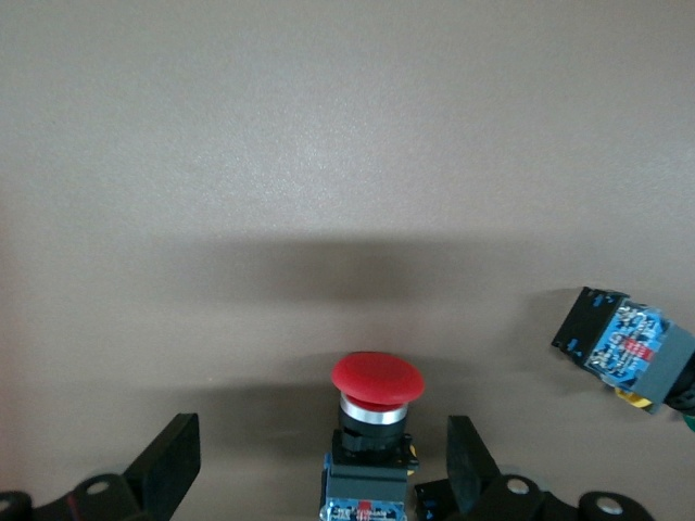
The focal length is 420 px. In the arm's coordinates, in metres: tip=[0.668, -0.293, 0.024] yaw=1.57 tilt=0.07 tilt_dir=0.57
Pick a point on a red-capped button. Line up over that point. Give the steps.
Red-capped button: at (375, 408)
Going straight down, the gripper lands at: (326, 386)
Error right in the picture: about 0.021 m
Error up in the picture: about 0.002 m
Picture right, in the arm's axes = (cos(yaw), sin(yaw)) = (cos(1.57), sin(1.57)) = (0.001, 1.000)
Picture up, in the arm's axes = (-sin(yaw), cos(yaw)) = (-1.000, 0.001)
Move = error right * picture right + error up * picture up = 0.021 * (0.001, 1.000) + 0.002 * (-1.000, 0.001) = (-0.002, 0.021) m
Goal = tip + move = (0.668, -0.293) + (-0.002, 0.021) = (0.666, -0.272) m
Distance to move = sqrt((-0.002)^2 + 0.021^2) = 0.021 m
Lined up before the move (within 0.02 m)? 0.021 >= 0.02, so no
